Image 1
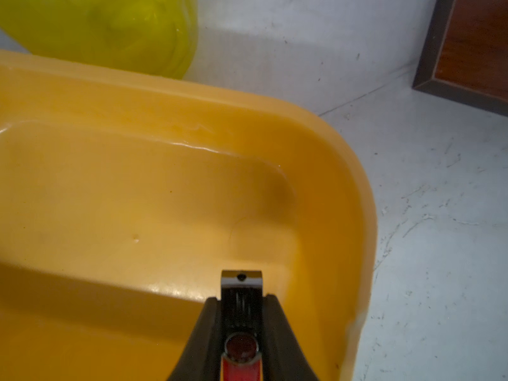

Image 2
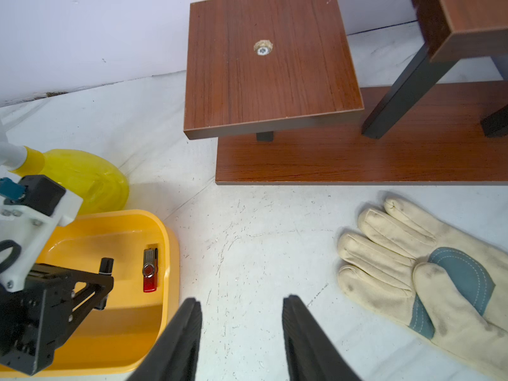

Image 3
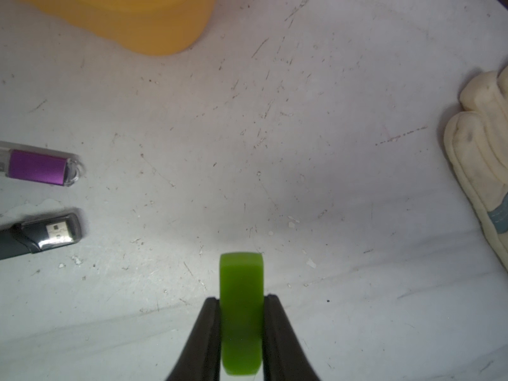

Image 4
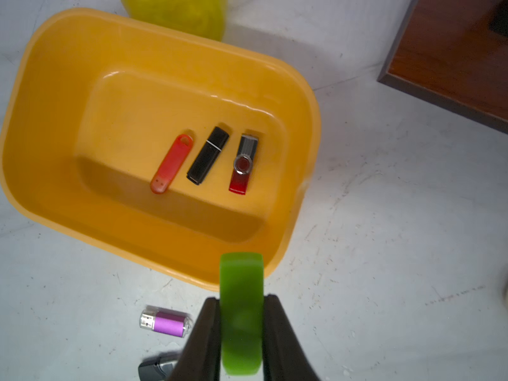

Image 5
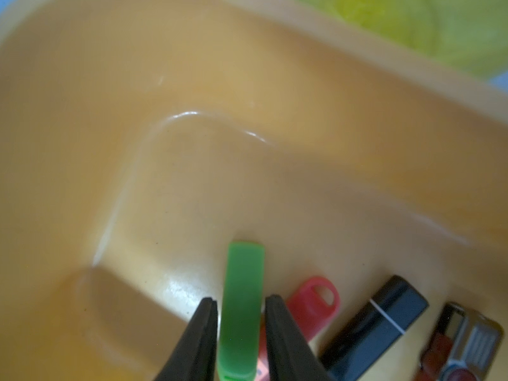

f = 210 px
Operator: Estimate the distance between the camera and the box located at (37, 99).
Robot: 6.9 centimeters.
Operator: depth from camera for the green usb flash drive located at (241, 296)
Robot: 9.3 centimeters.
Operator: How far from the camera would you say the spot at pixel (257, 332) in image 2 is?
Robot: 28.2 centimeters.
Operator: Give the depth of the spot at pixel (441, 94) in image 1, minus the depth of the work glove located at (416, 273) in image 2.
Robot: -12.6 centimeters.
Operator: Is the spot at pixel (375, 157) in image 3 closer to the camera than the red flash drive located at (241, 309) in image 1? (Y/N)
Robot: N.
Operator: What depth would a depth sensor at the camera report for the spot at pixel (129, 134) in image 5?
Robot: 10.6 centimeters.
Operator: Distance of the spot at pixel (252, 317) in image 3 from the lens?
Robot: 8.4 centimeters.
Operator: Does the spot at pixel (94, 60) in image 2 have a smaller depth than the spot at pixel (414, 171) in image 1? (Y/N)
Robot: N.
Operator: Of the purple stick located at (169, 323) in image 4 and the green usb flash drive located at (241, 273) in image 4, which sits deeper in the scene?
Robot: The purple stick.
